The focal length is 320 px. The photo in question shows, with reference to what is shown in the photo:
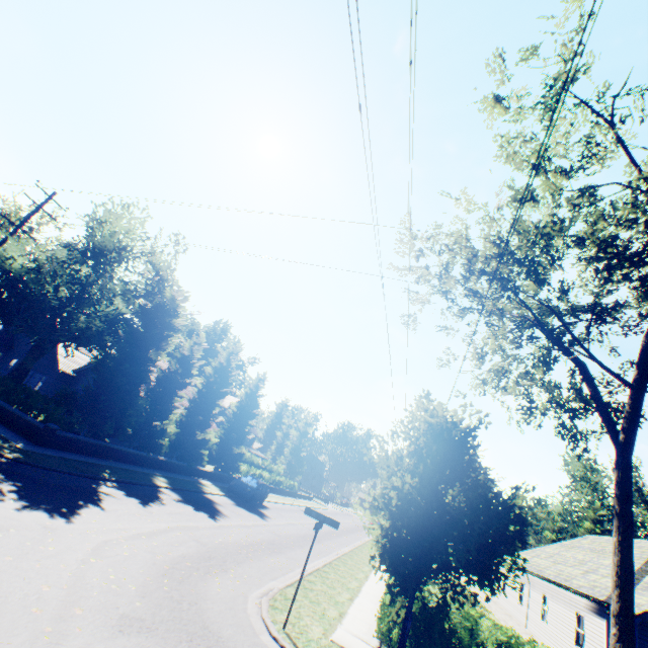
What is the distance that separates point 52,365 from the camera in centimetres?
2878

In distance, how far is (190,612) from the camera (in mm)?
6734

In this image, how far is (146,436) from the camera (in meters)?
21.1

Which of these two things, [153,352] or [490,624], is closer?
[490,624]

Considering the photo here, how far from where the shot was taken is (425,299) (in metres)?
15.4

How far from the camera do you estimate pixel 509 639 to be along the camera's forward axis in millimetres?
8188

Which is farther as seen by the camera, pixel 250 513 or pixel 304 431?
pixel 304 431

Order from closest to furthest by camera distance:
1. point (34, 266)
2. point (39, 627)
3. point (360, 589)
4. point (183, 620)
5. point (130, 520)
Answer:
1. point (39, 627)
2. point (183, 620)
3. point (130, 520)
4. point (360, 589)
5. point (34, 266)

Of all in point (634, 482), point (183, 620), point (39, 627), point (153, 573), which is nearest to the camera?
point (39, 627)

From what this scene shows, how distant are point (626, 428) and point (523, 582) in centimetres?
2095

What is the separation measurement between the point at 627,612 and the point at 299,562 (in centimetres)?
1143

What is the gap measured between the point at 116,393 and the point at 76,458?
13.8 feet

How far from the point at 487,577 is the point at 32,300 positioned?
80.7 ft

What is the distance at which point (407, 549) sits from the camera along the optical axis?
6793mm

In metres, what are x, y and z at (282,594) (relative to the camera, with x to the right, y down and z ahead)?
(-1.20, 7.94, 9.50)

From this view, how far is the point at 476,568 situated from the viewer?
6.77 meters

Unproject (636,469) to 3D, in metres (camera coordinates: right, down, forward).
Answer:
(60.31, 28.06, 62.56)

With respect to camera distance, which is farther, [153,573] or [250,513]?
[250,513]

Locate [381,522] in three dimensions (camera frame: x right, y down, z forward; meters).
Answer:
(1.36, 4.72, 7.69)

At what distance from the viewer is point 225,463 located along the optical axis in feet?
100

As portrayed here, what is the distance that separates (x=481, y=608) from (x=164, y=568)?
83.2ft

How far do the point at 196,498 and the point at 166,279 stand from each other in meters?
15.1

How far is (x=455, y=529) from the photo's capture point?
6.84 meters
